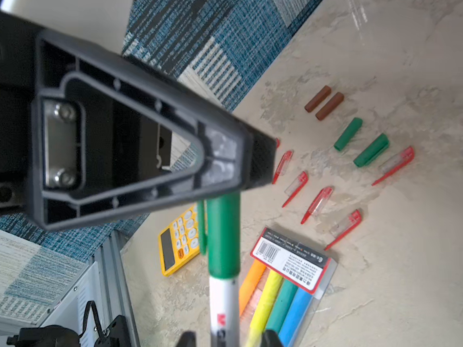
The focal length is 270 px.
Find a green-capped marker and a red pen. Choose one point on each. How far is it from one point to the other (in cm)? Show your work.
Green-capped marker: at (379, 145), depth ≈ 30.2 cm
Red pen: at (325, 193), depth ≈ 32.1 cm
Gap in the image plane ≈ 7.2 cm
Depth gap = 32.1 - 30.2 = 1.9 cm
Distance = √(gap in the image plane² + depth gap²) = √(7.2² + 1.9²) = 7.4 cm
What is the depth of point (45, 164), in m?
0.092
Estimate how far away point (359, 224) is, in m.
0.284
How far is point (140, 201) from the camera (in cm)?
8.9
